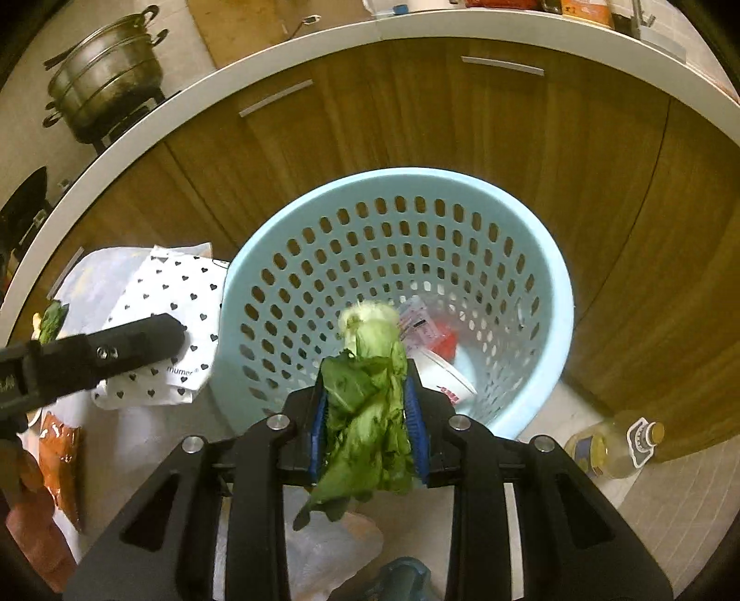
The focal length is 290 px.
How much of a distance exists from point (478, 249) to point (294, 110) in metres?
0.41

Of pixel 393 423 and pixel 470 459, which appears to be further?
pixel 393 423

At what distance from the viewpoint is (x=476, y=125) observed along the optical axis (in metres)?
0.41

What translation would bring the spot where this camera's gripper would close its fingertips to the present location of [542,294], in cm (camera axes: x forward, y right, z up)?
(3.7, 11.5, 4.1)

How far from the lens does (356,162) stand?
1.872 feet

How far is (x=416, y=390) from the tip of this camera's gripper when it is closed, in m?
0.04

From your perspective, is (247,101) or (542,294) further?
(247,101)

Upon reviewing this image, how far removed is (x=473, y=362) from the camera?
13.65 inches

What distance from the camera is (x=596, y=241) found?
0.34 m

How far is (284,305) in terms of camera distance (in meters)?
0.29

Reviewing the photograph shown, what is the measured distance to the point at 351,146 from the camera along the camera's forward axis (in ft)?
1.76

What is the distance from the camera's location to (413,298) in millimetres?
378

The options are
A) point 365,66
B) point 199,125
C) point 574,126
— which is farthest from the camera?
point 365,66

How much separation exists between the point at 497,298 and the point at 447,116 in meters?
0.40

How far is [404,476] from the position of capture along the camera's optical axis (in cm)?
8.4

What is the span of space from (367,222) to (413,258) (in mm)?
70

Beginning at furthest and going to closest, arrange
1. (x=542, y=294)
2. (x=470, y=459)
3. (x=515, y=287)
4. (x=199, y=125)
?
(x=199, y=125) > (x=515, y=287) > (x=542, y=294) > (x=470, y=459)

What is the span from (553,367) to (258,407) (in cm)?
18.7

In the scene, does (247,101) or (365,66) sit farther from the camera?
(365,66)

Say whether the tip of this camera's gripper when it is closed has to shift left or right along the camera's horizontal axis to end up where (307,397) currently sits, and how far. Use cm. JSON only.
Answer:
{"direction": "left", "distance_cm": 2.2}

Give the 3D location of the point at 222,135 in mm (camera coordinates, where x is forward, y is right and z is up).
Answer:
(371, -245, 278)

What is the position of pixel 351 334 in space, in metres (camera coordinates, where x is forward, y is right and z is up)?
(0.119, -0.007, -0.014)

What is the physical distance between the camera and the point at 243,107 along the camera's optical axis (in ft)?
1.18

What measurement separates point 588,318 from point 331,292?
496 millimetres

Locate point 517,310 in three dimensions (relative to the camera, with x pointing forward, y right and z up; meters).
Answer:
(0.216, 0.125, -0.008)

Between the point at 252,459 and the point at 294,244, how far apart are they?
249 mm

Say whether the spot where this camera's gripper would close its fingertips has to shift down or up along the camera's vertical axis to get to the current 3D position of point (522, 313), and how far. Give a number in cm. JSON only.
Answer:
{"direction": "up", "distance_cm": 2.7}
